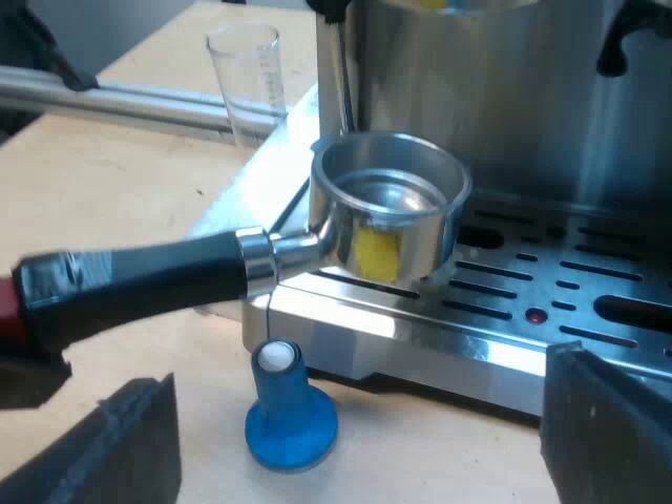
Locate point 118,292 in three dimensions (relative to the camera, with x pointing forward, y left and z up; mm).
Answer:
(207, 73, -9)

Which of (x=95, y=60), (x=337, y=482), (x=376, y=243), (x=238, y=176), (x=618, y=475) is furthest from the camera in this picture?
(x=95, y=60)

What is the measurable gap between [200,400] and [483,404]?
0.534ft

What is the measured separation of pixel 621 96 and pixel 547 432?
0.932 feet

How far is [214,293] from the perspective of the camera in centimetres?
22.3

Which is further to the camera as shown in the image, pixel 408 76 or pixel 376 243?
pixel 408 76

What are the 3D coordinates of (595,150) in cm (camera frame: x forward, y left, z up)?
(36.3, -14.1, 6.4)

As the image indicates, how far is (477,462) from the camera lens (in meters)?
0.335

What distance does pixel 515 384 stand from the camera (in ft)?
1.048

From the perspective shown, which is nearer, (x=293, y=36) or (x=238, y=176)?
(x=238, y=176)

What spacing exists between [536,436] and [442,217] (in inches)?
7.02

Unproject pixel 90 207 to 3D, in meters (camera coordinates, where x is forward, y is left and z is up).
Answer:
(0.521, 0.205, 0.046)

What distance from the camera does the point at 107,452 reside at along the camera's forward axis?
0.079 meters

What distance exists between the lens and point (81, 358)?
1.328 feet

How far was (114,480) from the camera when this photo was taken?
3.17 inches

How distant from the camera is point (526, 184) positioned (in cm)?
39.3

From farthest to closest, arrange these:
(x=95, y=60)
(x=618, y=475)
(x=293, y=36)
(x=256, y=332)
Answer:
(x=95, y=60) → (x=293, y=36) → (x=256, y=332) → (x=618, y=475)

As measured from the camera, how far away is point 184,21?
2.562ft

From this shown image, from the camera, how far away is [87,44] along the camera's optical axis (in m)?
1.417

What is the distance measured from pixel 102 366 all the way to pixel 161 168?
0.696 feet

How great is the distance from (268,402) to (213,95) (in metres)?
0.359

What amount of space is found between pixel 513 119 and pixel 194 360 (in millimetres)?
239

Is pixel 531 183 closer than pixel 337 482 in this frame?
No
